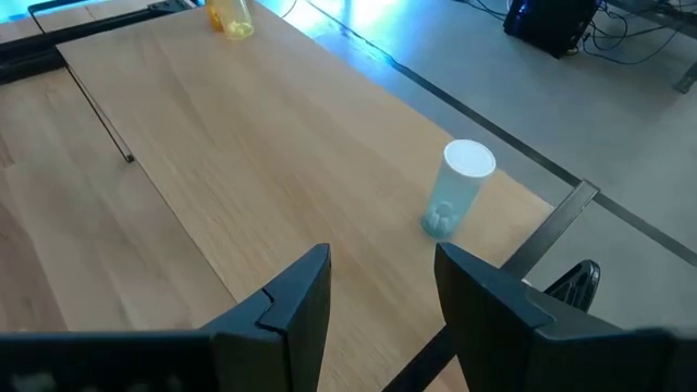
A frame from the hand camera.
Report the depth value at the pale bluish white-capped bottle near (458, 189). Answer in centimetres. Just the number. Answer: 18.1
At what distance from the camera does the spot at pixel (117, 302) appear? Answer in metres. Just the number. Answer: 0.320
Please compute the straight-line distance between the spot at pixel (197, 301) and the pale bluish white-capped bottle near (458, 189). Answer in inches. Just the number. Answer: 10.5
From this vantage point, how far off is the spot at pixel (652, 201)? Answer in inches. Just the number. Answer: 63.7
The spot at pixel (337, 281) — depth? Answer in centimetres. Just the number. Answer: 19.5
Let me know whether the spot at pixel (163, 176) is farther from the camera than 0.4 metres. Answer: No
